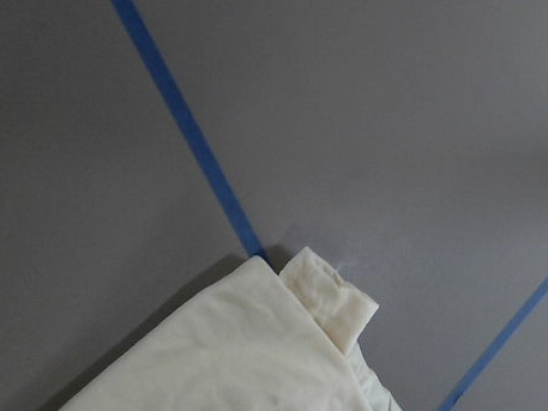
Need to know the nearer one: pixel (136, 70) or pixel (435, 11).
Pixel (136, 70)

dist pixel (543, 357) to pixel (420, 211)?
183 millimetres

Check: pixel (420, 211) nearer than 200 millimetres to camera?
Nope

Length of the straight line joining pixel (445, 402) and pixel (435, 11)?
277 millimetres

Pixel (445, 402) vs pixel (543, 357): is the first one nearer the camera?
Yep

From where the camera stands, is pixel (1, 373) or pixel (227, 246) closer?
Pixel (1, 373)

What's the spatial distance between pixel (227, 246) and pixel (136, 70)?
102 millimetres

